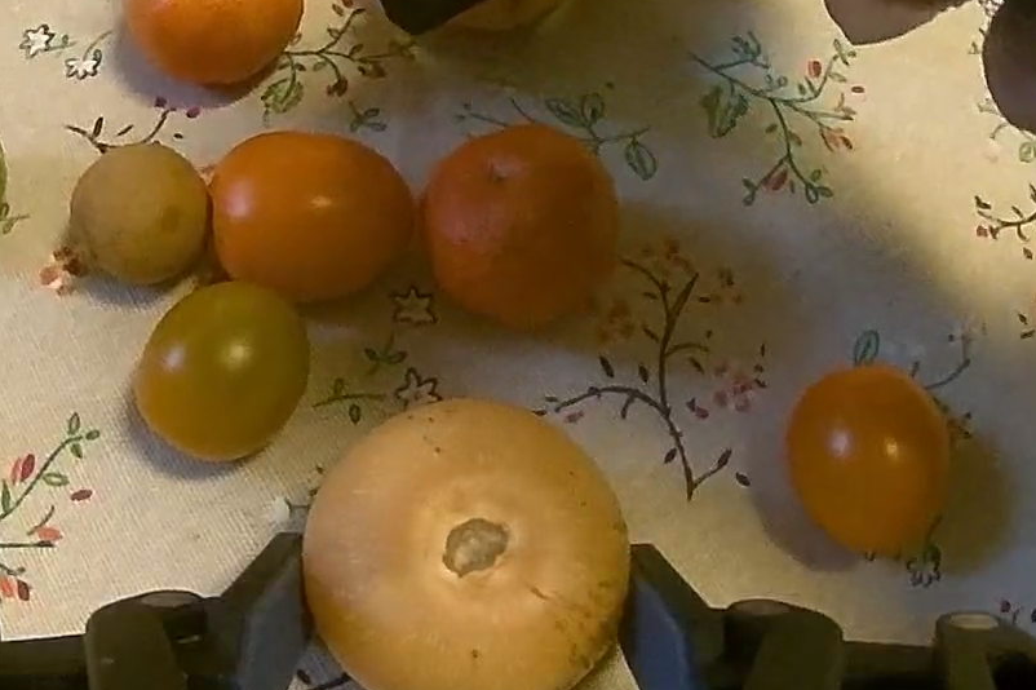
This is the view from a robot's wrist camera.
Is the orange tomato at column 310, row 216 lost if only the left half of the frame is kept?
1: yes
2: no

2: no

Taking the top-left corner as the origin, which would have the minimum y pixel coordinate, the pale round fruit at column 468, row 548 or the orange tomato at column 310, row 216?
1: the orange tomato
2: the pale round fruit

1: the orange tomato

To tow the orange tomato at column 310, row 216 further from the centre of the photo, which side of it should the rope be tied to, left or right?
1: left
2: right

1: left

